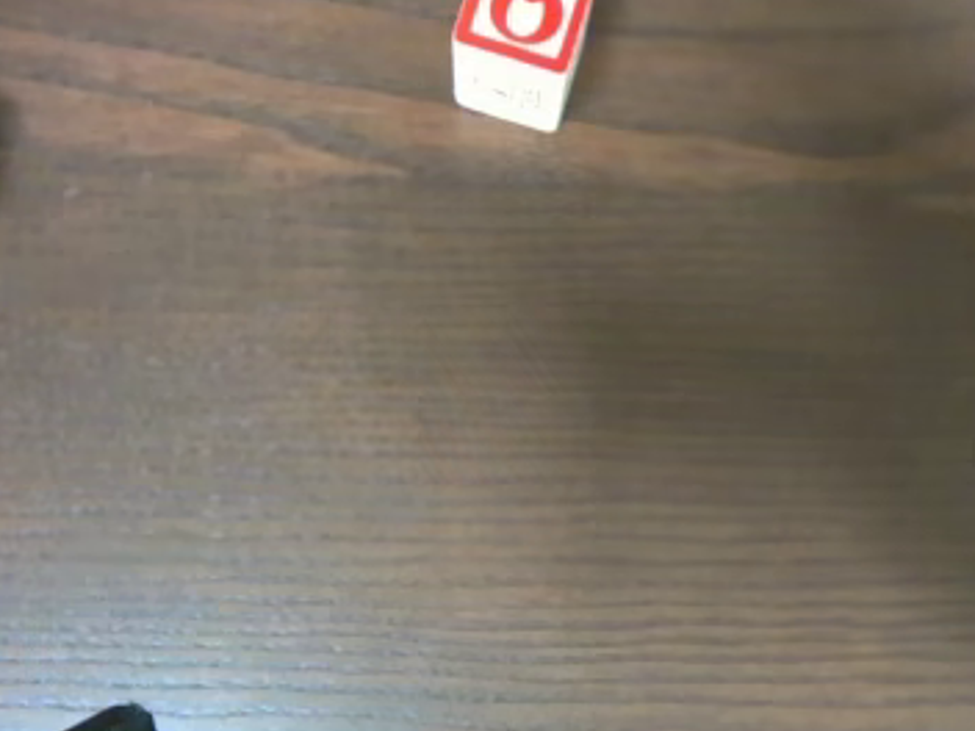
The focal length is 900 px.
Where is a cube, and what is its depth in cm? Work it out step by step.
Pixel: (524, 9)
Edge pixels: (457, 18), (579, 55)
Apparent span = √((579 - 457)² + (55 - 18)²) = 127 px
True span ≈ 3.1 cm
Distance from the camera = focal length × true span / apparent span = 900 × 3.1 / 127 = 22.0 cm
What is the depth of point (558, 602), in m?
0.231
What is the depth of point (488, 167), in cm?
24.6
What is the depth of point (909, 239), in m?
0.257
